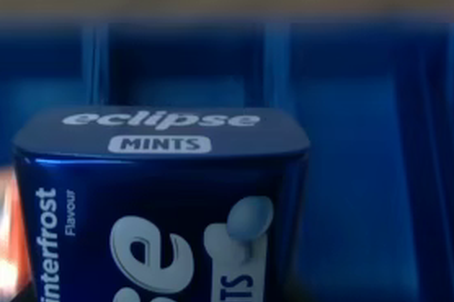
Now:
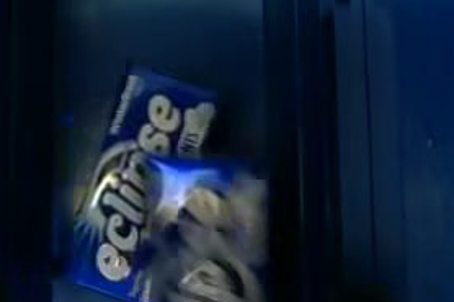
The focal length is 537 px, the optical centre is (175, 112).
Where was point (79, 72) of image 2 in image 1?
hidden
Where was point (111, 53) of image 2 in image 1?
hidden
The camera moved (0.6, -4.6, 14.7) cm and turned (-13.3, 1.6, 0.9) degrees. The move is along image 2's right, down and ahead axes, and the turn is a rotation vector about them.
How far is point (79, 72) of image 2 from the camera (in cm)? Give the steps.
Match in image 1: hidden, so can't triangulate
Estimated depth ≈ 20.1 cm
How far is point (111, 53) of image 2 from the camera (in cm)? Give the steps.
Match in image 1: hidden, so can't triangulate
Estimated depth ≈ 20.2 cm
